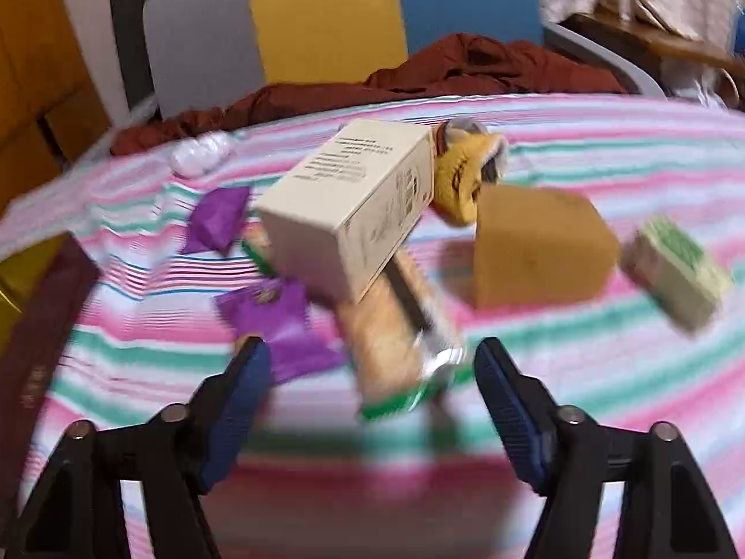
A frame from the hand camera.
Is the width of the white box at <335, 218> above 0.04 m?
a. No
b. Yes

b.

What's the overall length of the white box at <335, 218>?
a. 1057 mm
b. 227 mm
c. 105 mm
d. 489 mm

c.

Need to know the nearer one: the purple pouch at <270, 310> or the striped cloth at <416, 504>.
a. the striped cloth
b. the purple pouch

a.

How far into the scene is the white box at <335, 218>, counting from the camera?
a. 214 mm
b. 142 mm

b.

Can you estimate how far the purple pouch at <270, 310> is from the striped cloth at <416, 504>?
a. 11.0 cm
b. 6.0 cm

a.

